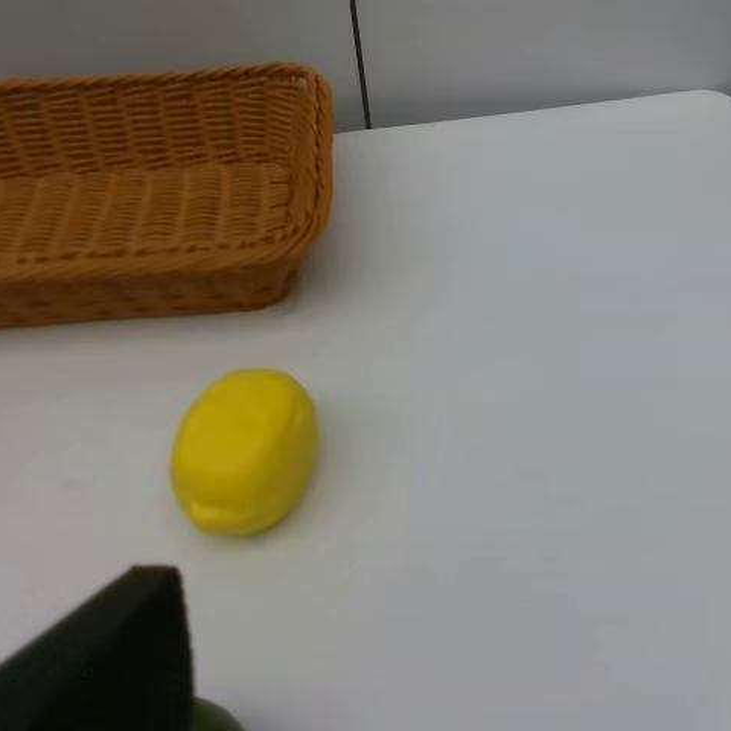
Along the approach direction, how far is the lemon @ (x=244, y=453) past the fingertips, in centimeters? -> roughly 25.9 cm
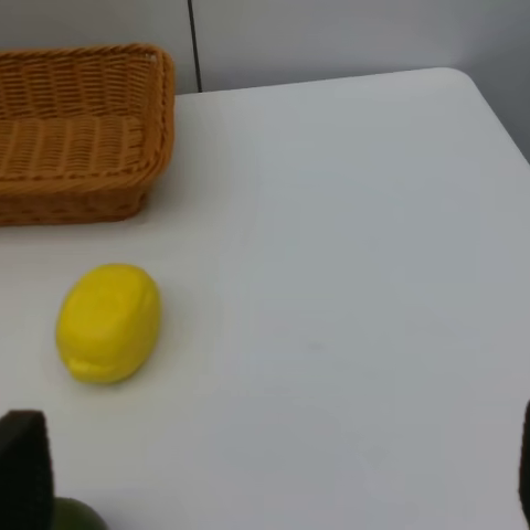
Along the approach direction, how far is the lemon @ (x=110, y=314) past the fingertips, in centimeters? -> roughly 26.9 cm
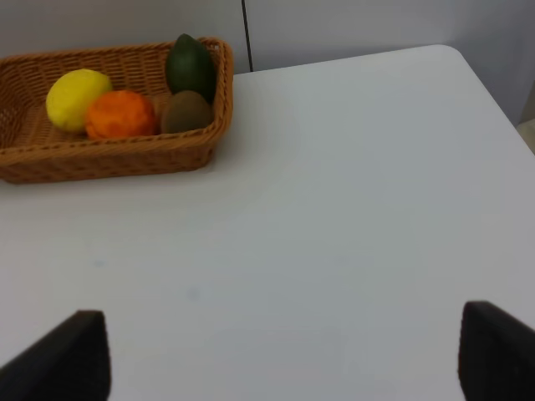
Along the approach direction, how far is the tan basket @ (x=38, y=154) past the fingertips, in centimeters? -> roughly 37.8 cm
